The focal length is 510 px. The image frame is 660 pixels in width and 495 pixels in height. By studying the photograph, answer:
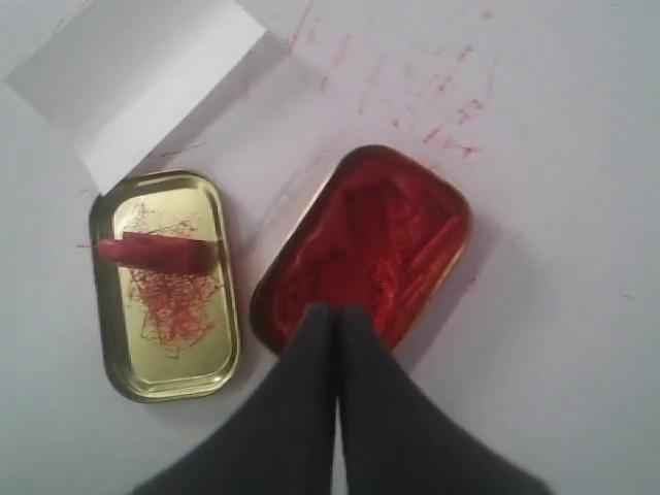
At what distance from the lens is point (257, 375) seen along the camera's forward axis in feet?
0.984

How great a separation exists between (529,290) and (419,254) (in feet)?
0.213

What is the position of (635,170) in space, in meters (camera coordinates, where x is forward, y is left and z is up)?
(0.286, -0.171, 0.030)

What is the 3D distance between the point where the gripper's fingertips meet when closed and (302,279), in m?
0.170

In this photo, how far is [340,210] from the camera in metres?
0.294

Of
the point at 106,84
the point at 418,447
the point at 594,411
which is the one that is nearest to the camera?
the point at 418,447

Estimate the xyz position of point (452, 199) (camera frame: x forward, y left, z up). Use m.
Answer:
(0.283, -0.069, 0.014)

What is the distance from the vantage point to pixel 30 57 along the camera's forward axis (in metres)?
0.347

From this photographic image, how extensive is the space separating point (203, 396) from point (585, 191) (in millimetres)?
249

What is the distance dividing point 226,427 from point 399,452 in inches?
1.10

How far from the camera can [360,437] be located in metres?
0.070

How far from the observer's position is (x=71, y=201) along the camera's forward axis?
33.0cm

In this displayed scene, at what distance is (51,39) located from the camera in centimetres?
34.7

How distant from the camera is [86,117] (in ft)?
1.101

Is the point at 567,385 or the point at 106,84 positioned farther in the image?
the point at 106,84

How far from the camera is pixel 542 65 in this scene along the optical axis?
0.301m

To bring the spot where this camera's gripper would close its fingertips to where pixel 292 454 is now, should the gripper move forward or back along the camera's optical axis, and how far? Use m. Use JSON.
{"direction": "back", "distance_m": 0.052}

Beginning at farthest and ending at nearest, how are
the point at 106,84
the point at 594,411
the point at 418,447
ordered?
the point at 106,84 → the point at 594,411 → the point at 418,447

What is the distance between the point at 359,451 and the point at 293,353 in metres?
0.034

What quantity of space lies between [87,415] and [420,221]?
0.758 ft

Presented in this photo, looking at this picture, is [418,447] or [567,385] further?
[567,385]

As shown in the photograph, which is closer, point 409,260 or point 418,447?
point 418,447

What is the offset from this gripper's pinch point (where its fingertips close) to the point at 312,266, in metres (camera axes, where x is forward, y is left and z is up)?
(0.170, 0.011, 0.010)

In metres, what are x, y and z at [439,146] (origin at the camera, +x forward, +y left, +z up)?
(0.303, -0.066, 0.046)

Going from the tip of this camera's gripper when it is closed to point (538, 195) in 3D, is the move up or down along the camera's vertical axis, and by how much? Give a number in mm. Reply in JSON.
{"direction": "up", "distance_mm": 50}

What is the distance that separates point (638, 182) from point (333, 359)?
0.256 m

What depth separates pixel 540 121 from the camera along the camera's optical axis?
297 mm
